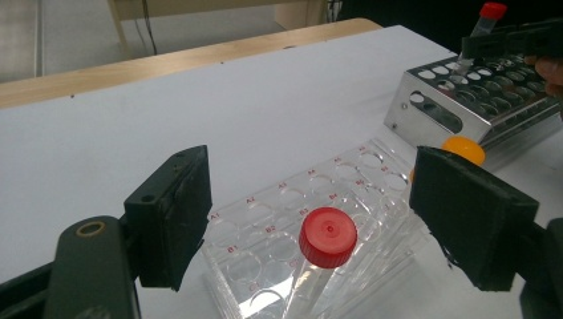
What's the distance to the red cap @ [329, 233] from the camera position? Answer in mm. 104
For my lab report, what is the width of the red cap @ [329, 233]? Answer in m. 0.020
